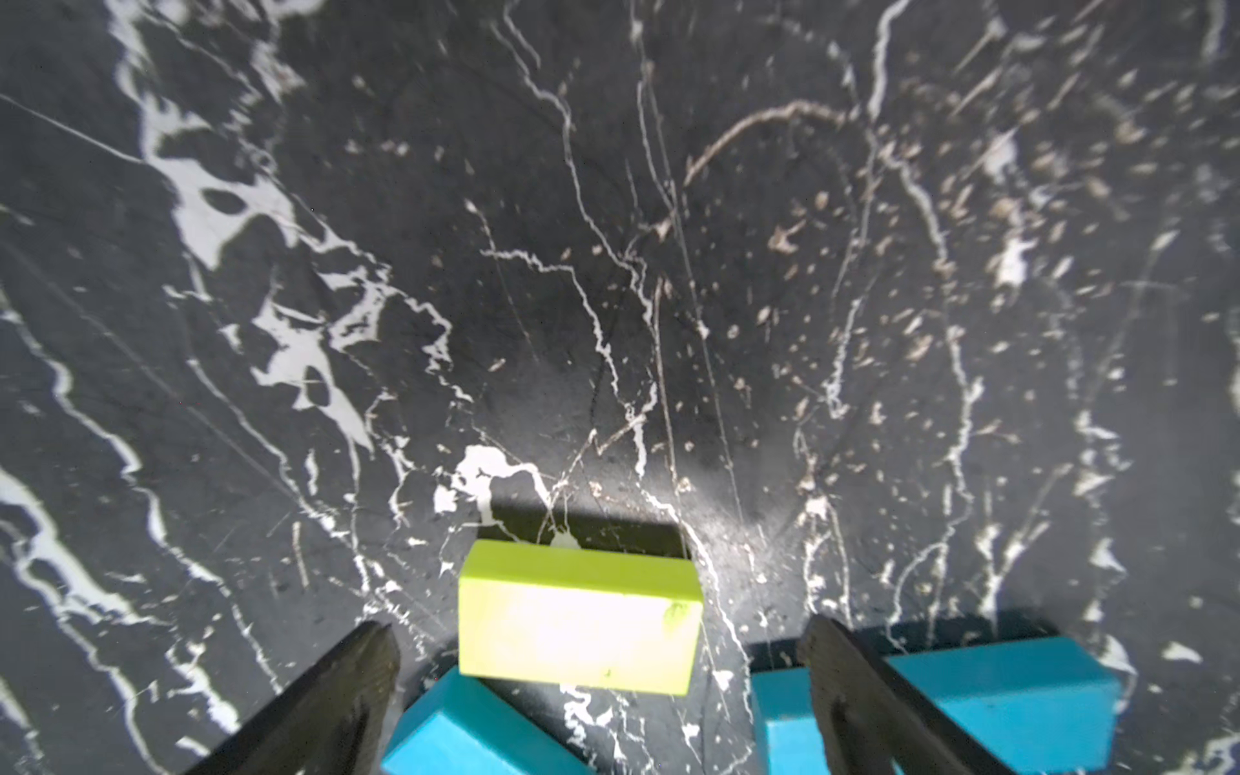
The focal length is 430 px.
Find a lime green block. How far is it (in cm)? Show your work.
Pixel: (583, 617)
Opposite edges: (458, 605), (698, 629)
Apparent size = sqrt((698 - 458)^2 + (629 - 605)^2) = 241 px
True size ≈ 6.0 cm
Depth = focal length * true size / apparent size = 430 * 6.0 / 241 = 10.7 cm
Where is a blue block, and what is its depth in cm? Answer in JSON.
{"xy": [1031, 695], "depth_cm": 11.1}
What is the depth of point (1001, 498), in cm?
11.3
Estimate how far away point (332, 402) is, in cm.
10.9
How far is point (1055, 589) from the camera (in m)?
0.119
